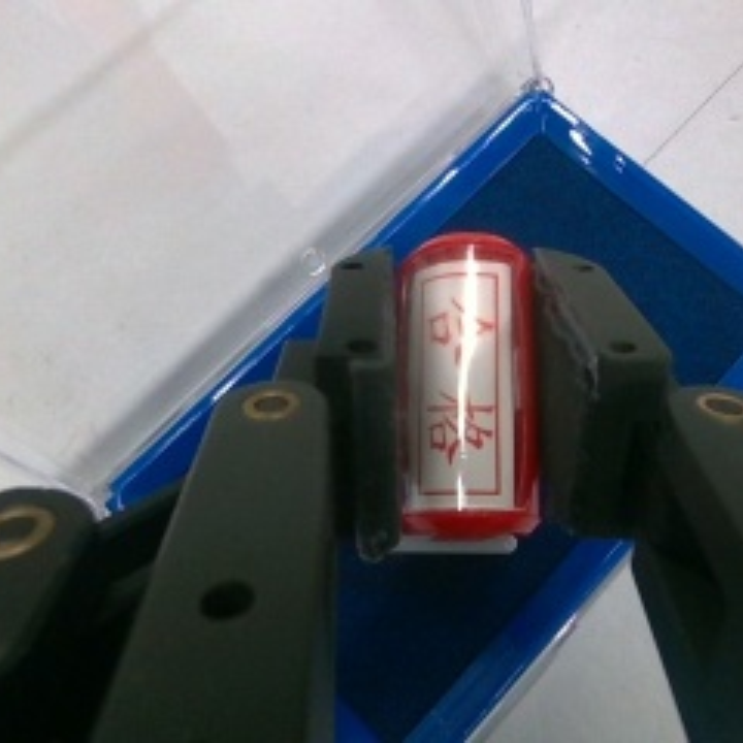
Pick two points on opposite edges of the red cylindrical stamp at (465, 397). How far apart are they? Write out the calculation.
Actual span ≈ 5.1 cm
Edge pixels: (465, 233), (465, 552)
Span in the image = 552 − 233 = 319 px
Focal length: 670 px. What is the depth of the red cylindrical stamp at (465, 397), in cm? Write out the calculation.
Distance = focal length × actual span ÷ span in the image = 670 × 5.1 ÷ 319 = 10.7 cm
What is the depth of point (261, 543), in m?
0.06
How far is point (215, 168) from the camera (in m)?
0.17
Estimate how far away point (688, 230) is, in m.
0.15
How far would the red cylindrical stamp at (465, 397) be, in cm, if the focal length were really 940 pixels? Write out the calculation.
Distance = focal length × actual span ÷ span in the image = 940 × 5.1 ÷ 319 = 15.0 cm
